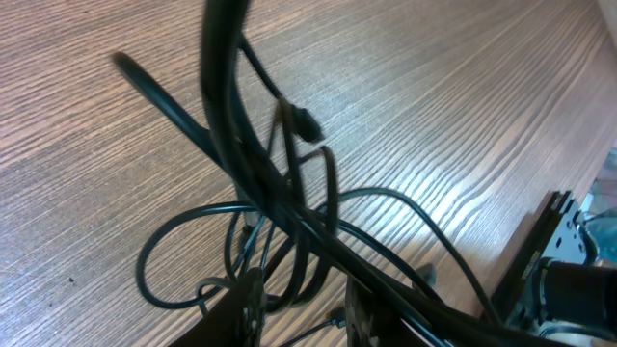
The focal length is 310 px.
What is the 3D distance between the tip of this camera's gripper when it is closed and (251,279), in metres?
0.020

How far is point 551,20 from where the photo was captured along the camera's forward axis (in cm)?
48.1

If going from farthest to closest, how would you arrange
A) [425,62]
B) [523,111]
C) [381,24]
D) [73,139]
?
[523,111] > [425,62] > [381,24] > [73,139]

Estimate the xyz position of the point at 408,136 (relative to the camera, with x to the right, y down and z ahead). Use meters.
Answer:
(0.100, -0.038, 0.314)

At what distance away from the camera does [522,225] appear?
1.262 feet

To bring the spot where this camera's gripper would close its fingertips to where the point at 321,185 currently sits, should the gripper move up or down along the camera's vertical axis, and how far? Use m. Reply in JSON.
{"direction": "up", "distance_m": 0.025}

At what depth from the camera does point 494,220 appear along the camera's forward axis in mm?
360

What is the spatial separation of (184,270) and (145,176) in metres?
0.067

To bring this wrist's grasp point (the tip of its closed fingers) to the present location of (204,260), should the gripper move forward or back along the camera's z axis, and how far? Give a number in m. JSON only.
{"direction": "forward", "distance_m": 0.119}

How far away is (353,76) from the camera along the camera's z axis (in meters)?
0.292

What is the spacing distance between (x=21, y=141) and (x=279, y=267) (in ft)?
0.585

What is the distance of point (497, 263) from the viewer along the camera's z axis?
0.355m

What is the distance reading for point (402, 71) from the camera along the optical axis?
32.1 cm

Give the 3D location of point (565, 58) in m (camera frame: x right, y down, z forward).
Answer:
(0.404, -0.183, 0.488)

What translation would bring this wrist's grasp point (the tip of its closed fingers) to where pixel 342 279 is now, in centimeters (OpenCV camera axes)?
(2.9, 5.4, 16.6)

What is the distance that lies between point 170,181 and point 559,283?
384mm

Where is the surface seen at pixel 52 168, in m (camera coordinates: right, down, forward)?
(-0.151, -0.004, 0.182)

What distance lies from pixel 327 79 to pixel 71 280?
0.234 m

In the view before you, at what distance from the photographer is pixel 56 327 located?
17.5 cm

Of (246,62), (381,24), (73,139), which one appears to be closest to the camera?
(73,139)

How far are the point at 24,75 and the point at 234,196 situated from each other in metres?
0.143

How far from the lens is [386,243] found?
286 mm

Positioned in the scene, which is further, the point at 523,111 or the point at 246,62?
the point at 523,111

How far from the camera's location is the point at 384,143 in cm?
29.9

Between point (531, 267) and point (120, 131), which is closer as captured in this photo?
point (120, 131)

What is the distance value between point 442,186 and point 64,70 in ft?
1.084

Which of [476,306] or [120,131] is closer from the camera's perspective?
[120,131]
